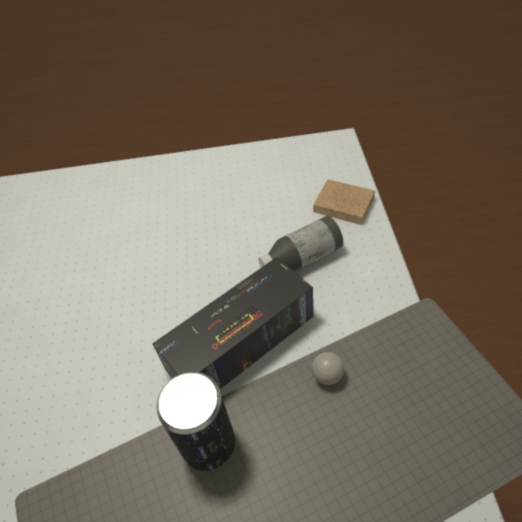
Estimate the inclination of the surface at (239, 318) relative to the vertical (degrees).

90

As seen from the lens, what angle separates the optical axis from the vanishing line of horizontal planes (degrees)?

50

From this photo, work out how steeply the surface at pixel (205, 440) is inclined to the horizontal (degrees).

90

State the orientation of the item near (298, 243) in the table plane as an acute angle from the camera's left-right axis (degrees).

30

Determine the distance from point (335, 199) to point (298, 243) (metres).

0.141

